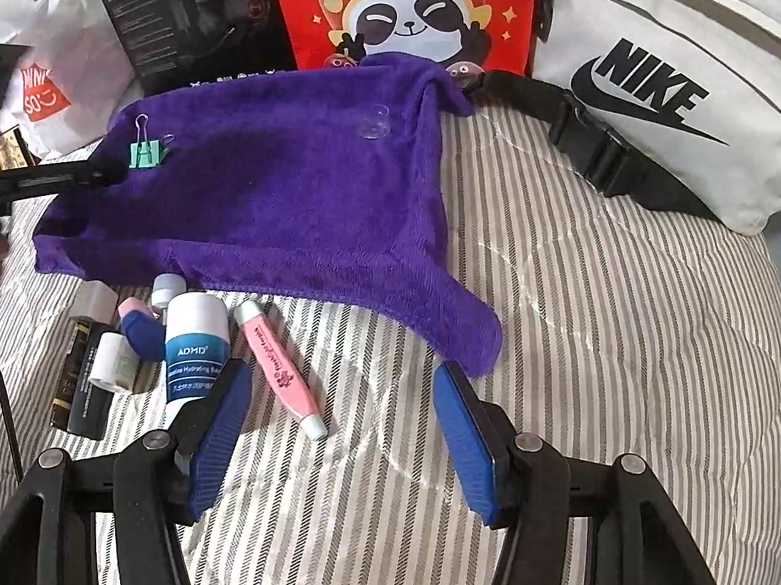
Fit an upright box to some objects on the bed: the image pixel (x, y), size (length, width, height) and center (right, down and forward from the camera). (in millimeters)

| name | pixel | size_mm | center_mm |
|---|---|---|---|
| small white bottle | [115, 366] | [33, 23, 26] | [-159, 48, 181] |

